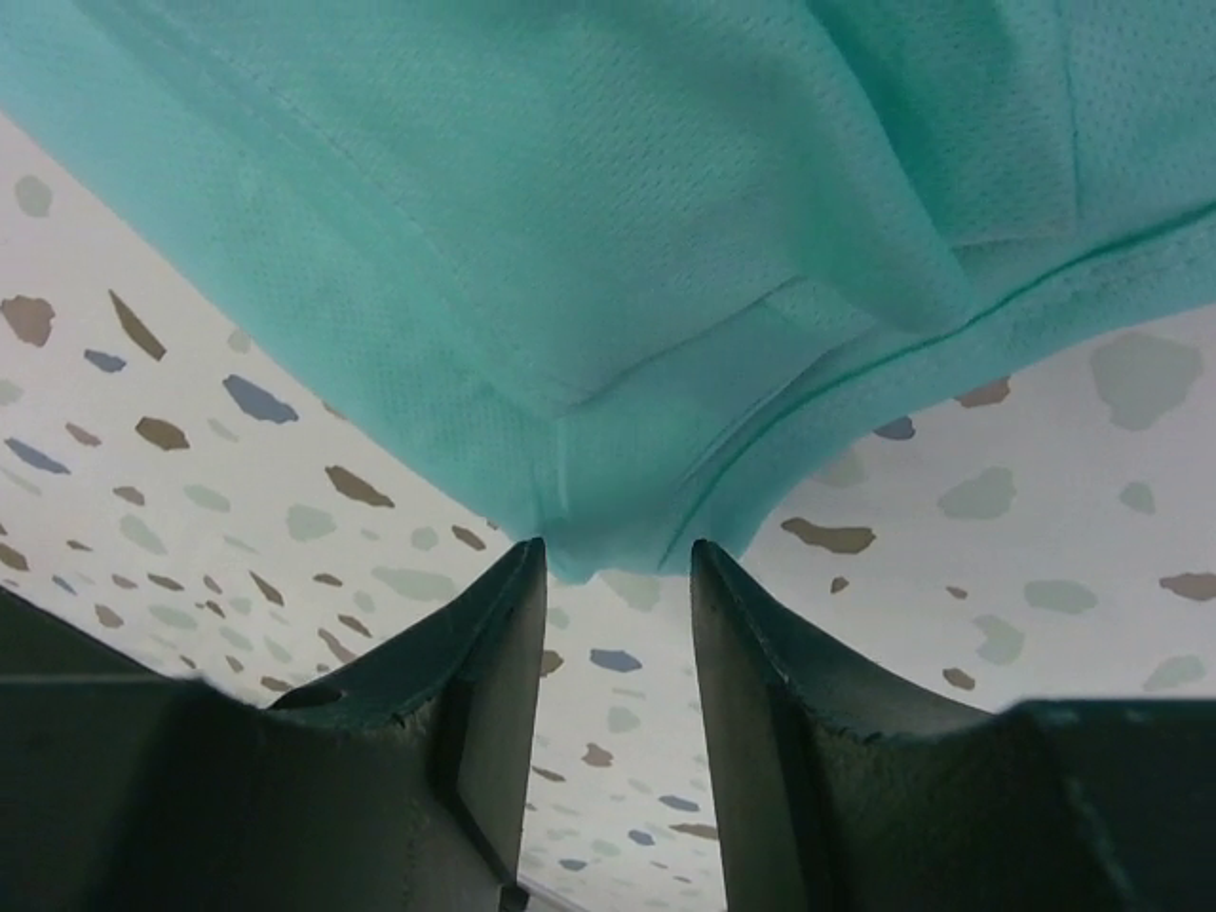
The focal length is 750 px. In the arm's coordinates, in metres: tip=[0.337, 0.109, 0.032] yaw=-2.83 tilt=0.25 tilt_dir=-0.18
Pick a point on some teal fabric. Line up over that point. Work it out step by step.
Teal fabric: pixel (614, 257)
Spot straight below the gripper: (622, 536)
Error right in the picture: about -0.001 m
Error up in the picture: about 0.063 m
Picture right, in the arm's axes = (cos(yaw), sin(yaw)) = (cos(-2.83), sin(-2.83)) = (-0.952, -0.307)
Picture up, in the arm's axes = (-sin(yaw), cos(yaw)) = (0.307, -0.952)
Move = error right * picture right + error up * picture up = -0.001 * (-0.952, -0.307) + 0.063 * (0.307, -0.952) = (0.020, -0.060) m
Target = tip + move = (0.337, 0.109) + (0.020, -0.060) = (0.357, 0.049) m
Distance to move = sqrt(0.020^2 + (-0.060)^2) = 0.063 m
Lined up before the move (within 0.02 m)? 0.063 >= 0.02, so no
